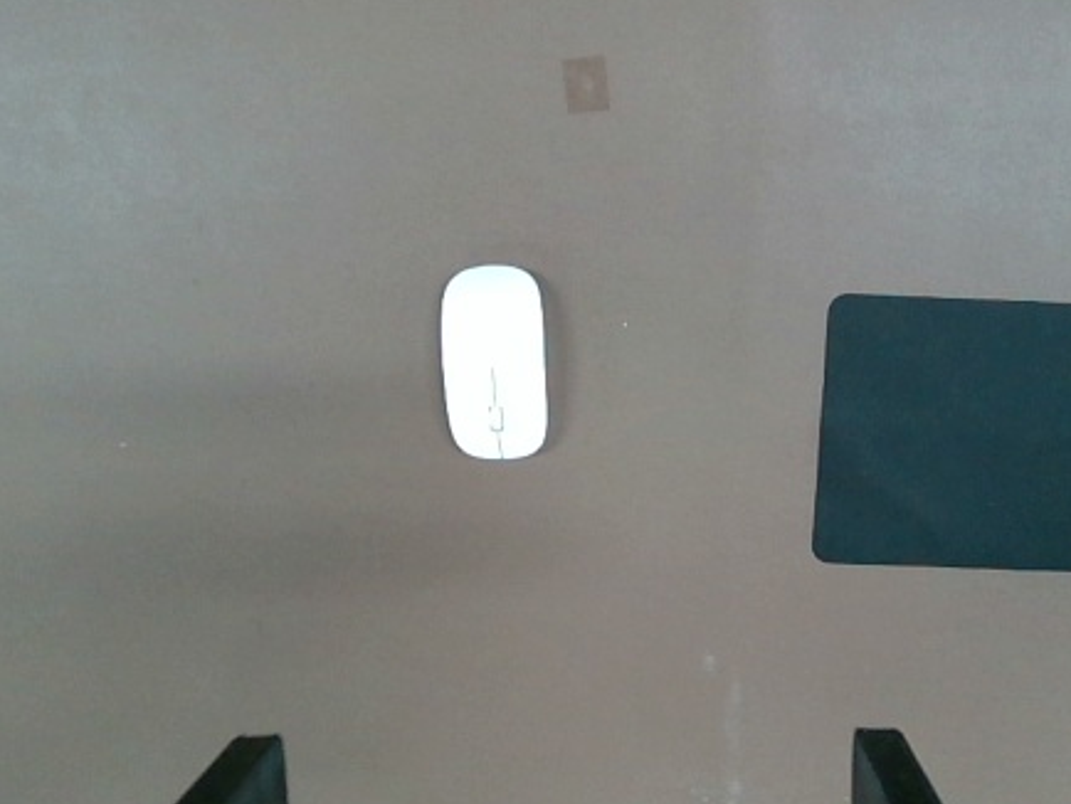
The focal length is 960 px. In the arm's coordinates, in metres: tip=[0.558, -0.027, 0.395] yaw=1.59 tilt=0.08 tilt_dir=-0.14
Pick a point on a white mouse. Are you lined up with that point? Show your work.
White mouse: pixel (492, 314)
Where the gripper would land: (626, 376)
Offset right in the image ≈ -0.075 m
Offset up in the image ≈ 0.038 m
Image right, in the arm's axes = (cos(yaw), sin(yaw)) = (cos(1.59), sin(1.59)) = (-0.019, 1.000)
Image up, in the arm's axes = (-sin(yaw), cos(yaw)) = (-1.000, -0.019)
Move = offset right × image right + offset up × image up = -0.075 × (-0.019, 1.000) + 0.038 × (-1.000, -0.019) = (-0.037, -0.076) m
Goal = tip + move = (0.558, -0.027) + (-0.037, -0.076) = (0.521, -0.103) m
Length of the move = √((-0.037)² + (-0.076)²) = 0.085 m
Lined up (within 0.02 m)? 0.085 ≥ 0.02, so no
